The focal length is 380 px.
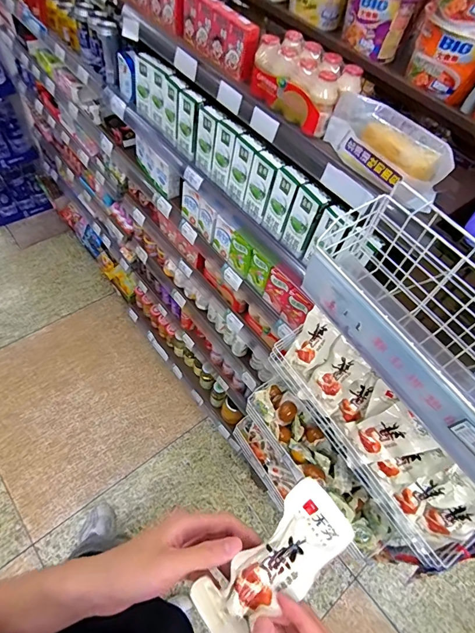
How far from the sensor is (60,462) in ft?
4.82

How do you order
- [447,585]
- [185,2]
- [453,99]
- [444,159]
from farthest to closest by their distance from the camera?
[447,585]
[185,2]
[453,99]
[444,159]

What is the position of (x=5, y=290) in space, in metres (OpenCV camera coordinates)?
(-1.115, -0.127, 1.828)

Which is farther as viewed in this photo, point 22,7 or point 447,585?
point 447,585

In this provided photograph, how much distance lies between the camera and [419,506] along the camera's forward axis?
575 mm

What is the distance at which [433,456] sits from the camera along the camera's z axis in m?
0.55

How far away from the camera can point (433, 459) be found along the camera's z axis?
0.54 m

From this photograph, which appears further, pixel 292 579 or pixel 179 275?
pixel 179 275

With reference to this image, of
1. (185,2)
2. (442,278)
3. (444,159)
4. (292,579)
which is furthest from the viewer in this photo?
(185,2)

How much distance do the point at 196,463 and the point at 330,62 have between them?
1421mm

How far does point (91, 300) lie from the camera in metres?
1.87

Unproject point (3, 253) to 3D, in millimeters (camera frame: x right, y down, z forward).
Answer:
(-1196, -322, 1941)

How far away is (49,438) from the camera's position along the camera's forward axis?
1.51 meters

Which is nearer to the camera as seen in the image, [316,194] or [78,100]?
[316,194]

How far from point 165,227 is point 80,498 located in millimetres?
1043

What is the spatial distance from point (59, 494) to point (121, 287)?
870 millimetres

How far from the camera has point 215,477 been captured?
1546 millimetres

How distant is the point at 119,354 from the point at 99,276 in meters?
0.45

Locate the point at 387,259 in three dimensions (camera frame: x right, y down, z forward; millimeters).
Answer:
(202, -76, 512)

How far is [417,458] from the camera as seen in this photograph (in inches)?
22.34

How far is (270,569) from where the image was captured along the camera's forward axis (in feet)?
1.09

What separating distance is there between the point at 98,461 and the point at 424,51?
1.58m
